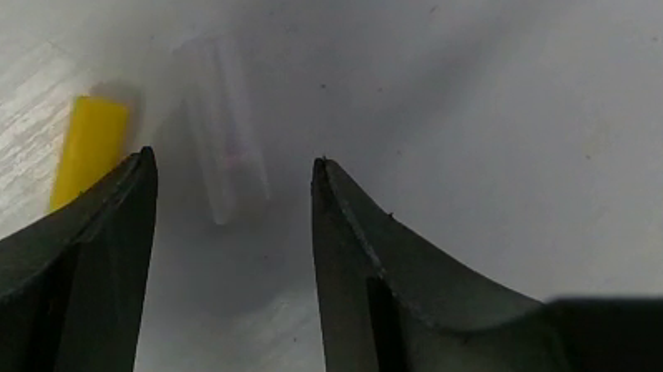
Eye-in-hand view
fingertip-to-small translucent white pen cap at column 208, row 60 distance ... 0.027 m.
